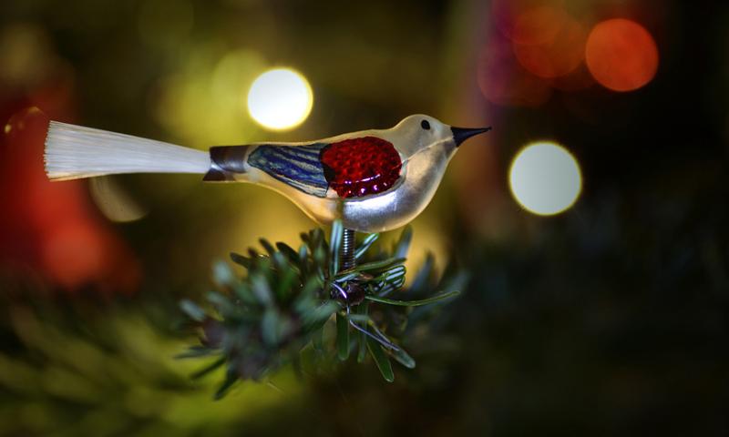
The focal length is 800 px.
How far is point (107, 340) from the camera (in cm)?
32.1
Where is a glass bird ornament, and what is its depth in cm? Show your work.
Pixel: (289, 169)
Endpoints: (45, 155), (442, 173)
Size in the image = √((442 − 45)² + (173 − 155)²) = 397 px
Physical size ≈ 12.8 cm
Distance from the camera = focal length × physical size / size in the image = 800 × 12.8 / 397 = 25.8 cm
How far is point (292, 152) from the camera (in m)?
0.26
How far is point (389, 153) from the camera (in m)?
0.26
